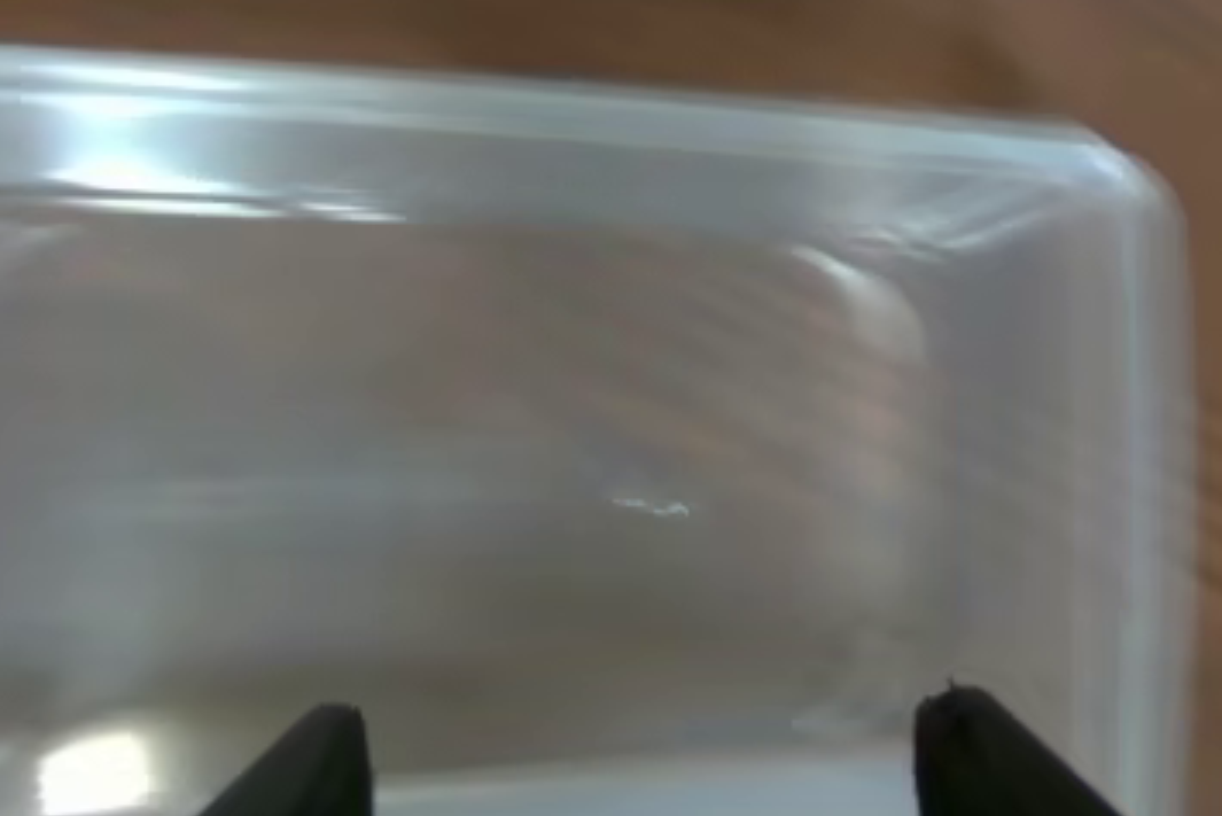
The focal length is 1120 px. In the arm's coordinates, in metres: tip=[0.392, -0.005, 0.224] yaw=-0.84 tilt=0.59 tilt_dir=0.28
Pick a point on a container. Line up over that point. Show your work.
Container: at (180, 397)
Where the gripper would land: (451, 521)
Offset right in the image: about -0.072 m
Offset up in the image: about 0.034 m
Image right, in the arm's axes = (cos(yaw), sin(yaw)) = (cos(-0.84), sin(-0.84)) = (0.667, -0.745)
Image up, in the arm's axes = (-sin(yaw), cos(yaw)) = (0.745, 0.667)
Move = offset right * image right + offset up * image up = -0.072 * (0.667, -0.745) + 0.034 * (0.745, 0.667) = (-0.023, 0.076) m
New position = tip + move = (0.392, -0.005) + (-0.023, 0.076) = (0.369, 0.071) m
Length of the move = sqrt((-0.023)^2 + 0.076^2) = 0.079 m
Already lined up (within 0.02 m)? 0.079 >= 0.02, so no
